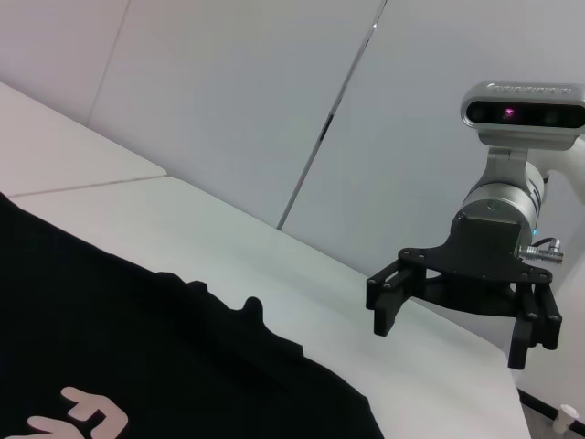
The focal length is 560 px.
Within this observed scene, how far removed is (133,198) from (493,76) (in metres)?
0.516

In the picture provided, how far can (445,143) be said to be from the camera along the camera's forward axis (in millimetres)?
804

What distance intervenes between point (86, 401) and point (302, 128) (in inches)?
23.32

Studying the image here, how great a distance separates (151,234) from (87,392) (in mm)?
308

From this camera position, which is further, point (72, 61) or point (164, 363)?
point (72, 61)

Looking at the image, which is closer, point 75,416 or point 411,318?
point 75,416

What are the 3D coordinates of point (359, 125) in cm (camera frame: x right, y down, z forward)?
(11.0, -14.6, 83.5)

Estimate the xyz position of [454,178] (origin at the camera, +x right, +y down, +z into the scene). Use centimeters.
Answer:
(24.3, -6.4, 80.9)

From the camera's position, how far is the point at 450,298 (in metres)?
0.399

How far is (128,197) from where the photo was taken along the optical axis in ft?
2.399

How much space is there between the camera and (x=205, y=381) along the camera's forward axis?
1.373 feet

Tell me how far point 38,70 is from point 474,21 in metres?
0.721

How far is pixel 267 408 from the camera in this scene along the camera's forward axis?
419mm

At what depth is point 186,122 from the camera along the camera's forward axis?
0.916m

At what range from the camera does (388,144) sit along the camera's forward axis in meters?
0.827

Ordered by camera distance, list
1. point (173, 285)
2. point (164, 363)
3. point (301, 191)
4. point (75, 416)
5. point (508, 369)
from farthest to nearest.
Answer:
point (301, 191) → point (508, 369) → point (173, 285) → point (164, 363) → point (75, 416)

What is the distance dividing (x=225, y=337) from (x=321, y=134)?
0.457 meters

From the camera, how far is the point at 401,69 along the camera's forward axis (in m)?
0.806

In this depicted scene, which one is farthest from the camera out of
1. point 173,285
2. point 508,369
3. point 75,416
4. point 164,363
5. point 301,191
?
point 301,191

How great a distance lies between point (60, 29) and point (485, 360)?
2.794 ft

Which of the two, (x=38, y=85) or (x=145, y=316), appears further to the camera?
(x=38, y=85)

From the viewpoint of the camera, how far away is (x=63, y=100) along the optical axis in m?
0.976

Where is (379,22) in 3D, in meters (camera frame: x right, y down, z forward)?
(0.134, -0.288, 0.804)
